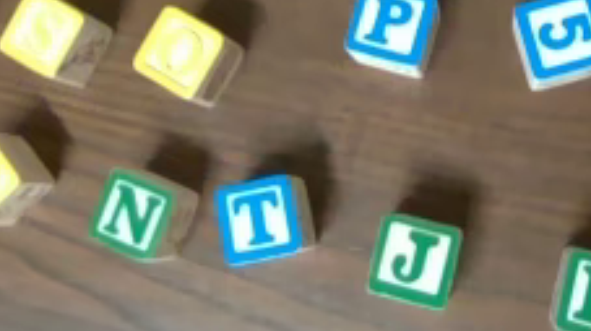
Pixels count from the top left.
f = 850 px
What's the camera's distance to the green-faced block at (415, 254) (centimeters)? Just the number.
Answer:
31.3
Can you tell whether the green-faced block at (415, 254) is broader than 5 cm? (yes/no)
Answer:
no
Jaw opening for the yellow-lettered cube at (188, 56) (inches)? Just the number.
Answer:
1.5
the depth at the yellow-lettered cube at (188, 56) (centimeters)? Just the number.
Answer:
34.1
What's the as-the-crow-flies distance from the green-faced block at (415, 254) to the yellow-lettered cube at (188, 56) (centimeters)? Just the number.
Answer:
11.9
